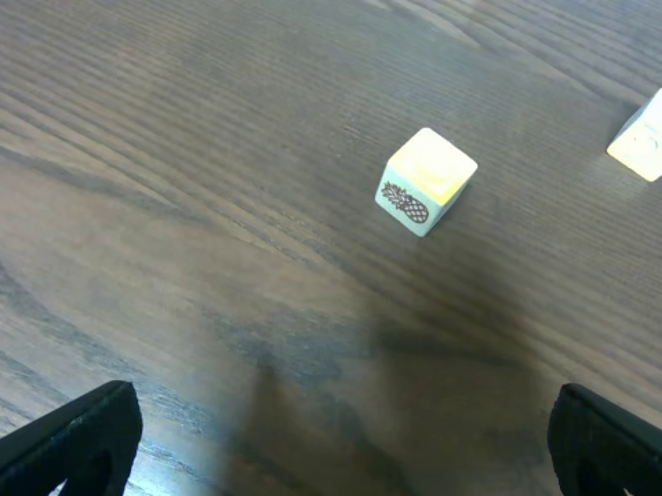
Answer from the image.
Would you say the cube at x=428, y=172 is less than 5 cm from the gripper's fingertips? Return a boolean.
false
